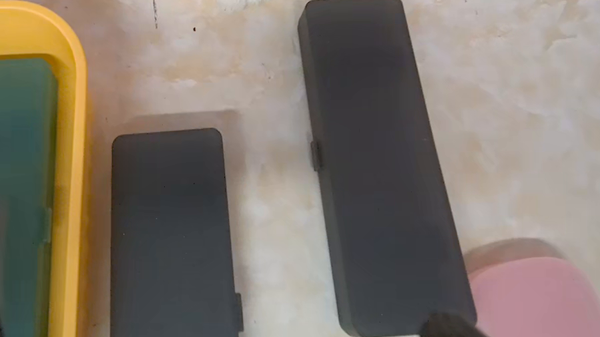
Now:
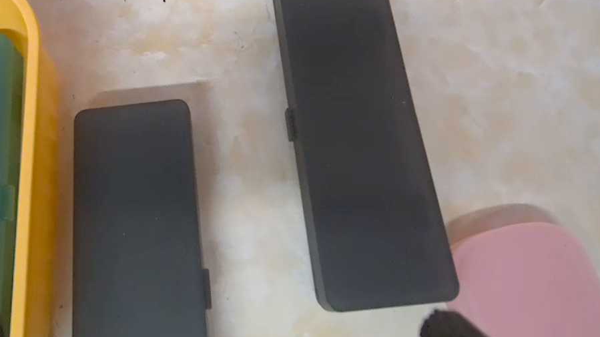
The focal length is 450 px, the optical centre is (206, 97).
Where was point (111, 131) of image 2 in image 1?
[147, 156]
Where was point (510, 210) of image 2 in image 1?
[520, 244]
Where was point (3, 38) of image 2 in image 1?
[42, 62]
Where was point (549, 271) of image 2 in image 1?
[558, 303]
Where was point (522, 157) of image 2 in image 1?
[532, 194]
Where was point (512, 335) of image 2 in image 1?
out of view
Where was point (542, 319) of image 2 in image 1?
out of view
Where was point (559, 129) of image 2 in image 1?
[565, 168]
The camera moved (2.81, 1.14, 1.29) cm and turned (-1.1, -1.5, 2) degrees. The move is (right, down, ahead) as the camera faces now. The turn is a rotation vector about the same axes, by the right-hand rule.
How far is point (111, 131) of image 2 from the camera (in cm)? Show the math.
In image 1: (147, 156)
Lens distortion: small
With the camera's turn undone = (147, 156) rotated by (1.1, 1.5, -2) degrees = (161, 149)
Parallax in x = 161 − 111 = 50 px
Pixels from centre = 161 − 206 = -45 px
Depth = (focal length × move right − pixels from centre × move ahead) ÷ parallax = (450 × 2.81 − (-45) × 1.29) ÷ 50 = (1264.5 − (-58.05)) ÷ 50 = 1322.55 ÷ 50 = 26.5 cm
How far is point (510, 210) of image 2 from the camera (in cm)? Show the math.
In image 1: (520, 244)
Lens distortion: small, but non-square pixels can throw off triangulation
Depth ≈ 26.4 cm
